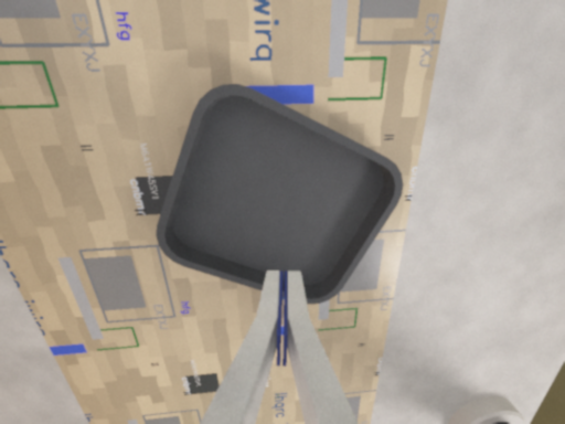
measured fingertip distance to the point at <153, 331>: 18.2 cm.
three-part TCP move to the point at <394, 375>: Right 12.8 cm, down 20.7 cm, forward 10.0 cm.
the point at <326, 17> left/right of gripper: Right.
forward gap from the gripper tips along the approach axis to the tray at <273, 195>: 8.1 cm.
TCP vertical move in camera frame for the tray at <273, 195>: Up.
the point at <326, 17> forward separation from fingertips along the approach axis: 8.7 cm.
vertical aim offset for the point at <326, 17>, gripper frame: Up 13.4 cm.
